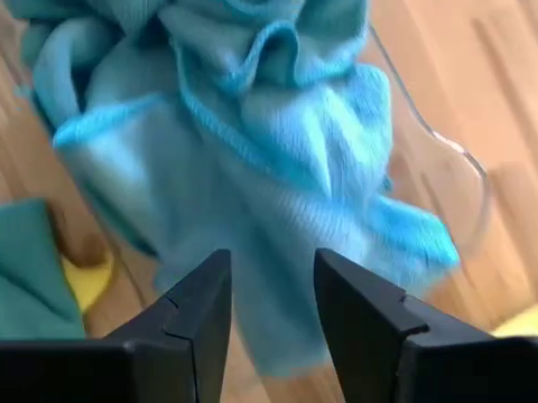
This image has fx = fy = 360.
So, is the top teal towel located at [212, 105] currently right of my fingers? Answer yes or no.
no
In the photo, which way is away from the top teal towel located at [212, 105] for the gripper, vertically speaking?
down
